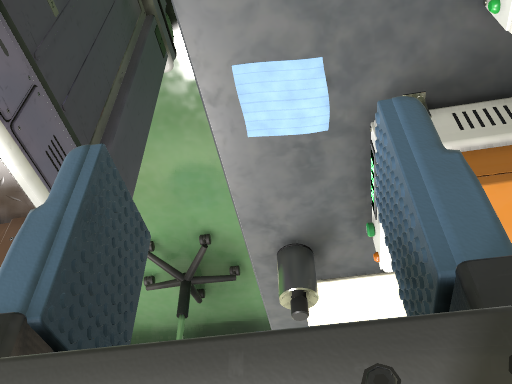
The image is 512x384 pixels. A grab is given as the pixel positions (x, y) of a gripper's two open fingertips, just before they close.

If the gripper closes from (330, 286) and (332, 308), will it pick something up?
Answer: No

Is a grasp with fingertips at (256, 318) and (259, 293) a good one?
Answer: No

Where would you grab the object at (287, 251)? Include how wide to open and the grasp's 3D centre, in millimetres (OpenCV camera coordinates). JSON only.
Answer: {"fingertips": [[275, 298], [320, 292]], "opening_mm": 71, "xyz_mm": [66, 164, 749]}

